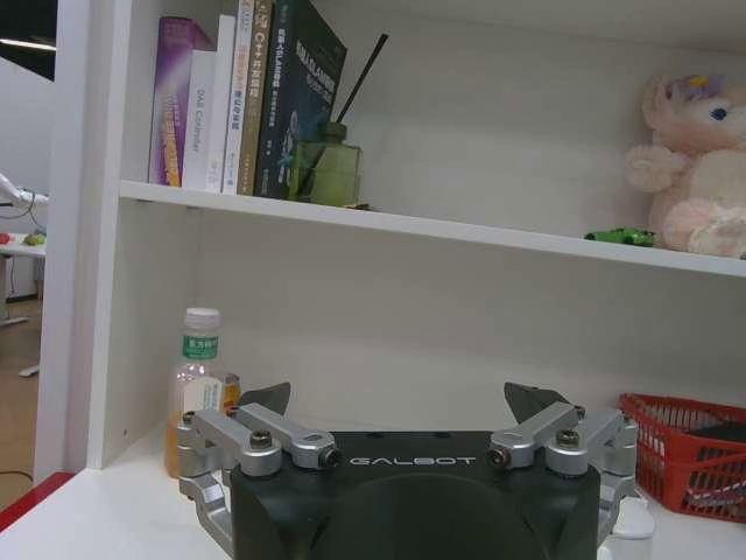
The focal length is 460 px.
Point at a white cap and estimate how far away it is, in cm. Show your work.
Position in the image: (198, 317)
Endpoints: (184, 319), (219, 319)
Size in the image = 219 - 184 = 35 px
Real size ≈ 4.0 cm
Depth = focal length * real size / size in the image = 460 * 4.0 / 35 = 52.6 cm
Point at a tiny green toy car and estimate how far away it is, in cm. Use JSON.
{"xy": [627, 236], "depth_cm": 55.9}
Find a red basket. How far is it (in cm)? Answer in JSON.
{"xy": [692, 473], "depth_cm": 60.6}
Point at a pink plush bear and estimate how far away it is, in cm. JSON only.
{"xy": [692, 166], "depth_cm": 63.5}
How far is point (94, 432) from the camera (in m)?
0.54
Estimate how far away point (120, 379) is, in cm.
57.0
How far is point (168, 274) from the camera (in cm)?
66.4
